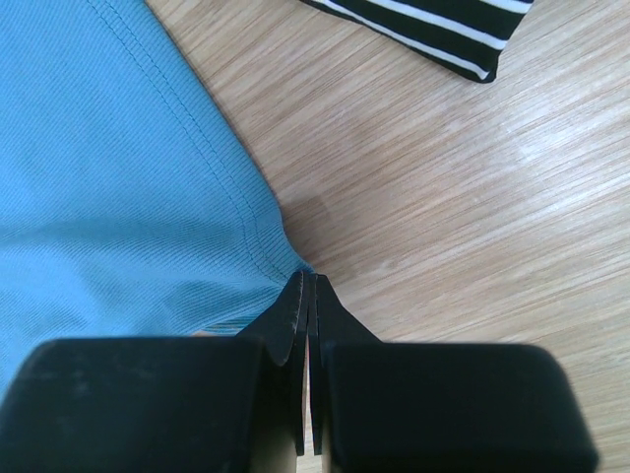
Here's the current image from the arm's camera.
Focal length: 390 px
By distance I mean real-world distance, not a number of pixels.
the spot at pixel (x=560, y=31) / the spot at pixel (x=221, y=139) distance: 0.122 m
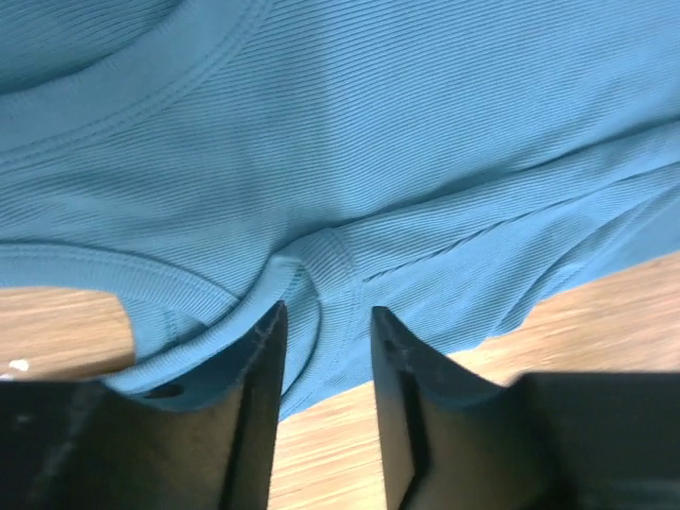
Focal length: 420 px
the spot at pixel (x=30, y=197) / the spot at pixel (x=343, y=271) distance: 0.117 m
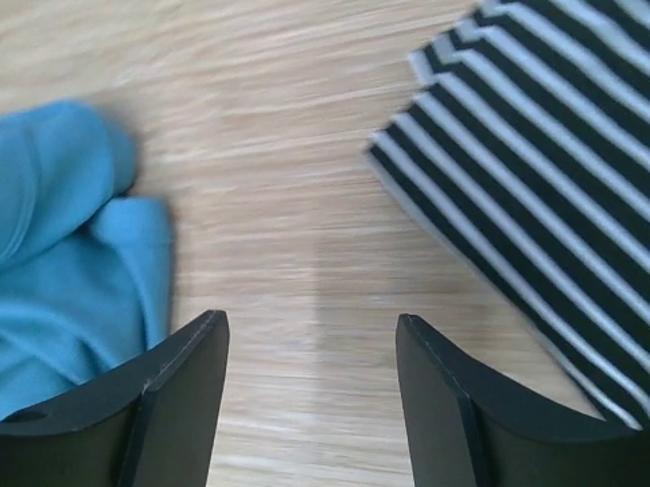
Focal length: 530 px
the spot at pixel (x=622, y=152) / the spot at pixel (x=587, y=421) distance: 0.102 m
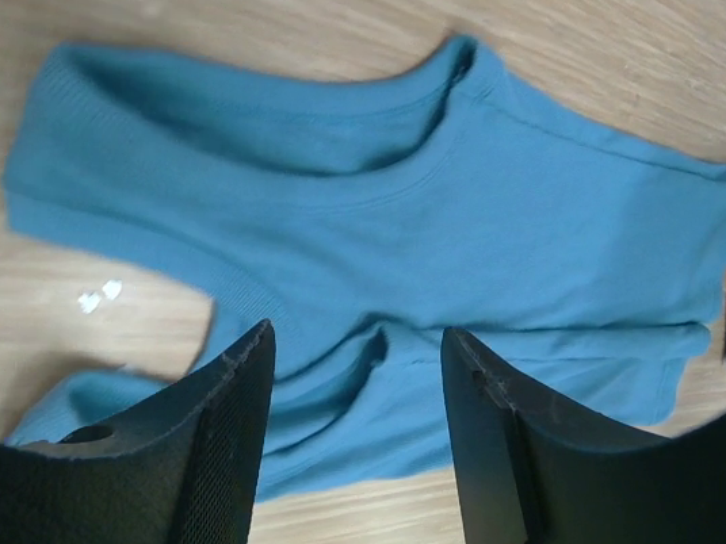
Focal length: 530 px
the spot at pixel (x=114, y=425) / the spot at pixel (x=145, y=68) distance: 0.156 m
